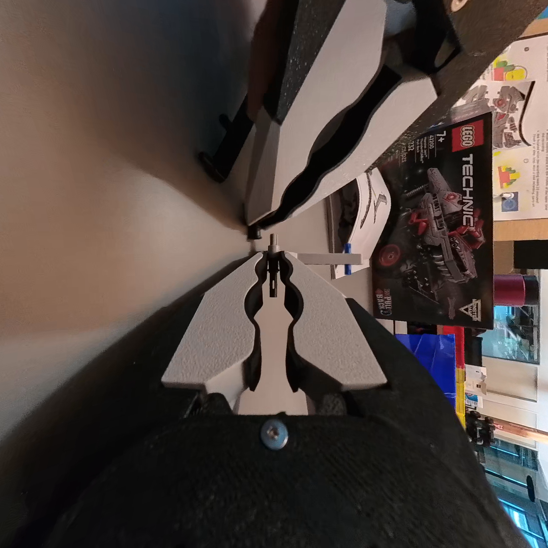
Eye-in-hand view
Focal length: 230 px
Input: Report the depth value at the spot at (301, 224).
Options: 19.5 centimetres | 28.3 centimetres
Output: 19.5 centimetres
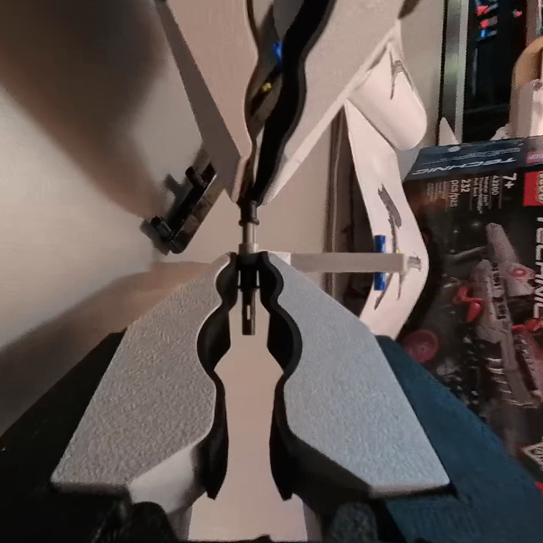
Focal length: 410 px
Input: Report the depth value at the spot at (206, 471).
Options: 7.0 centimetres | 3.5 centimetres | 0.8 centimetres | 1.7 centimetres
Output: 7.0 centimetres
